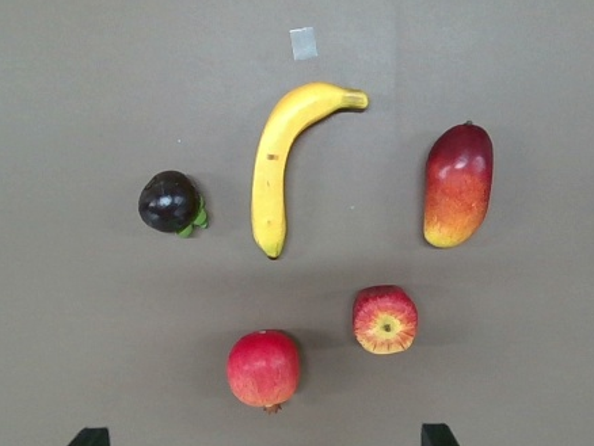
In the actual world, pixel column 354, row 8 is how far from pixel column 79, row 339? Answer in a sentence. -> I'd say 46.7 cm.
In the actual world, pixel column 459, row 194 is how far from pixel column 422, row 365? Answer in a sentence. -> I'd say 20.2 cm.
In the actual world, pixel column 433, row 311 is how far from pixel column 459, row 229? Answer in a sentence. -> I'd say 10.9 cm.
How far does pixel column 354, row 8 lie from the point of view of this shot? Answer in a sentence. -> Its depth is about 52.4 cm.
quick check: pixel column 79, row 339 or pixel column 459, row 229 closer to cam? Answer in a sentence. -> Pixel column 459, row 229 is closer to the camera.
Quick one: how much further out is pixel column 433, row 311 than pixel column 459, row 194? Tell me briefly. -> Looks like 7.5 cm.
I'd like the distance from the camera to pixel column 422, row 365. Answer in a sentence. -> I'd say 57.2 cm.
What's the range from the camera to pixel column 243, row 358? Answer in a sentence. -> It's about 52.3 cm away.
